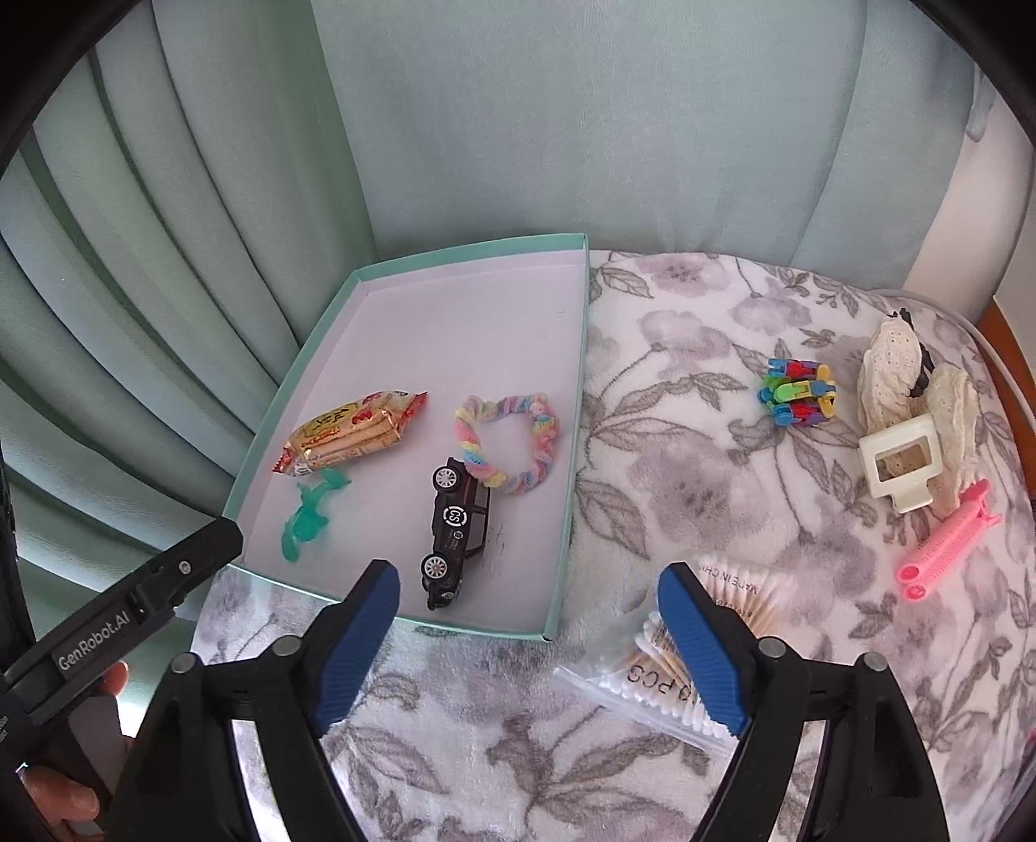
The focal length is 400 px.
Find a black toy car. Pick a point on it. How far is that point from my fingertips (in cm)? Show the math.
Where the fingertips would meet: at (528, 566), depth ≈ 12.9 cm
Black toy car: at (457, 532), depth ≈ 18.0 cm
Ahead = object depth − fingertip depth = 18.0 − 12.9 = 5.1 cm
Right of the fingertips ≈ -3.2 cm
Down from the fingertips ≈ -0.2 cm
Straight-line distance = √(ahead² + right² + down²) = √(5.1² + (-3.2)² + (-0.2)²) = 6.0 cm
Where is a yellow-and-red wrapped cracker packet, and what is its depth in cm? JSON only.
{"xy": [350, 431], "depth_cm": 22.3}
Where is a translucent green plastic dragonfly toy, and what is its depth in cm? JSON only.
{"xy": [308, 512], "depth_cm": 21.6}
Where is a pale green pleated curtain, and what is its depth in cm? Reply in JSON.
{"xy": [518, 117], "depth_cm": 21.5}
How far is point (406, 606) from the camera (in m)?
0.196
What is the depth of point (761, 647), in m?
0.068
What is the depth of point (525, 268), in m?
0.322
